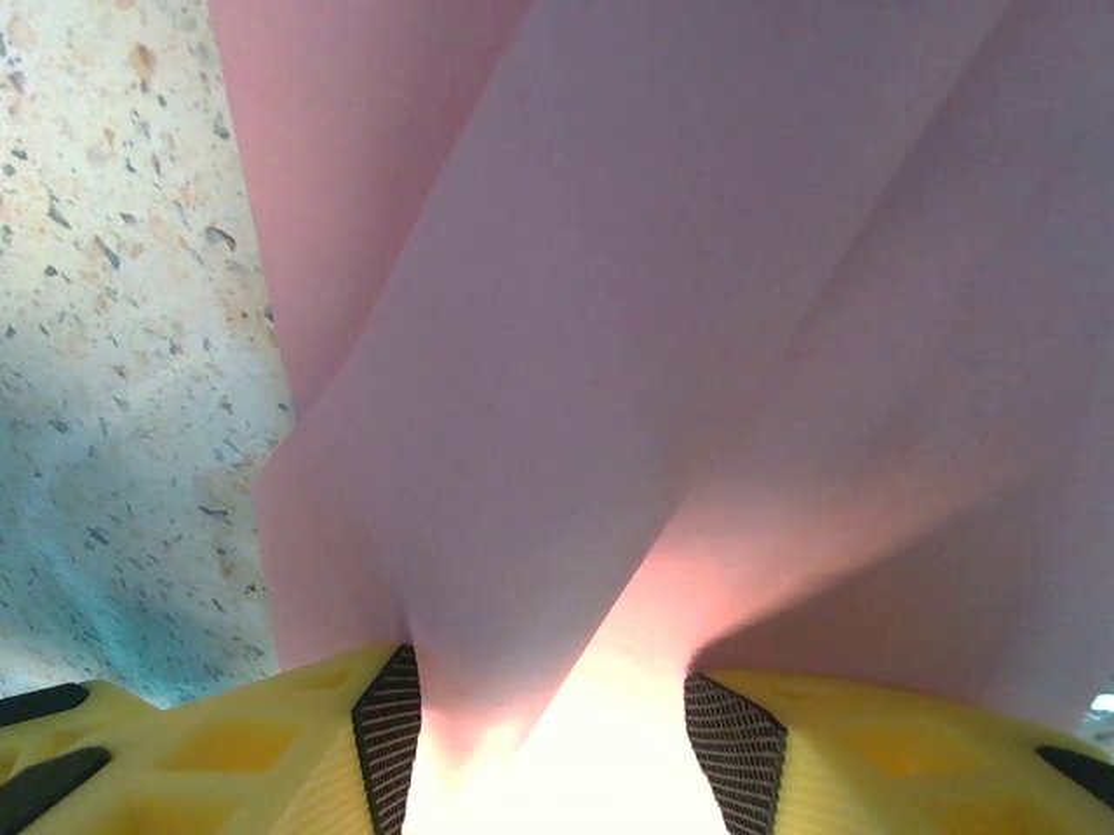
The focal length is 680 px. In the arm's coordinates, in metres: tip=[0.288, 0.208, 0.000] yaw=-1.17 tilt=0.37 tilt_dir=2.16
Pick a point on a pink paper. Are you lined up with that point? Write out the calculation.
Pink paper: pixel (714, 303)
Going straight down, the gripper lands at: (570, 675)
Error right in the picture ≈ 0.014 m
Error up in the picture ≈ 0.055 m
Picture right, in the arm's axes = (cos(yaw), sin(yaw)) = (cos(-1.17), sin(-1.17)) = (0.390, -0.921)
Picture up, in the arm's axes = (-sin(yaw), cos(yaw)) = (0.921, 0.390)
Move = error right × picture right + error up × picture up = 0.014 × (0.390, -0.921) + 0.055 × (0.921, 0.390) = (0.056, 0.009) m
Target = tip + move = (0.288, 0.208) + (0.056, 0.009) = (0.344, 0.217) m
Length of the move = √(0.056² + 0.009²) = 0.057 m
Lined up (within 0.02 m)? 0.057 ≥ 0.02, so no
